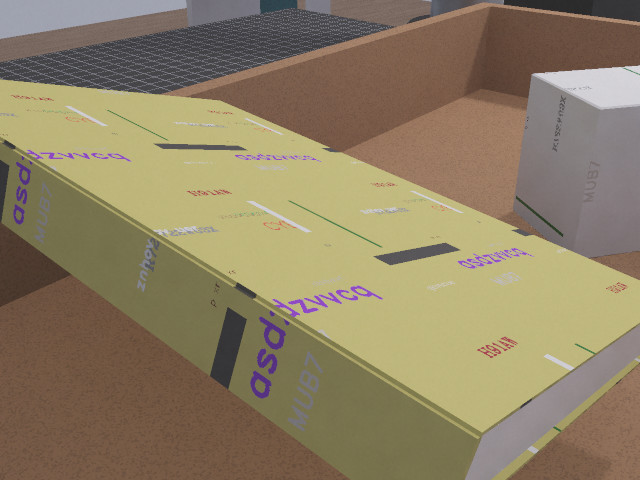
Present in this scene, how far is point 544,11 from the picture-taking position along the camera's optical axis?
0.60 metres

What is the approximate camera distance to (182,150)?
0.834 feet

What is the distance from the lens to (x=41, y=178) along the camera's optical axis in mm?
198

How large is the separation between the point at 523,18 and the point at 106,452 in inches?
19.66

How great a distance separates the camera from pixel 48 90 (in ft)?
0.94

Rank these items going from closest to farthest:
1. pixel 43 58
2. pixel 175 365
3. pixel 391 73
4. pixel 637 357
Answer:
pixel 637 357 < pixel 175 365 < pixel 391 73 < pixel 43 58

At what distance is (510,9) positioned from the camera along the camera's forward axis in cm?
60.7

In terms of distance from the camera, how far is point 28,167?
0.20 meters

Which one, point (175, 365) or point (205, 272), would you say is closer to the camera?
point (205, 272)

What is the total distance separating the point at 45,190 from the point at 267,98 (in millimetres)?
251

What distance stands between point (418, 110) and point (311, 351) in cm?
45.6

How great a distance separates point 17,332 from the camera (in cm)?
31.7

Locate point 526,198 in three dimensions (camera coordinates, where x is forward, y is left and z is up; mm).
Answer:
(409, -117, 24)

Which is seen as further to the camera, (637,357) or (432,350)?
(637,357)

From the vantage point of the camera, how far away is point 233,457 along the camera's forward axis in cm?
25.1

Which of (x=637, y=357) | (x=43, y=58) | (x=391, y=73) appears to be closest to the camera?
(x=637, y=357)

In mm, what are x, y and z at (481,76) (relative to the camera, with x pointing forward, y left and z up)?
(644, -144, 146)

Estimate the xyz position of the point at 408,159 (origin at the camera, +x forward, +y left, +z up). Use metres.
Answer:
(0.499, -0.061, 0.056)

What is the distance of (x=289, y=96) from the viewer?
1.474ft

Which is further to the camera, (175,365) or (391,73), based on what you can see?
(391,73)

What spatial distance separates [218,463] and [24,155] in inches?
4.75

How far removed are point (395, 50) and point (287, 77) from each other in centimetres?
11.8

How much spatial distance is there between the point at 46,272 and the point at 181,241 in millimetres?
204
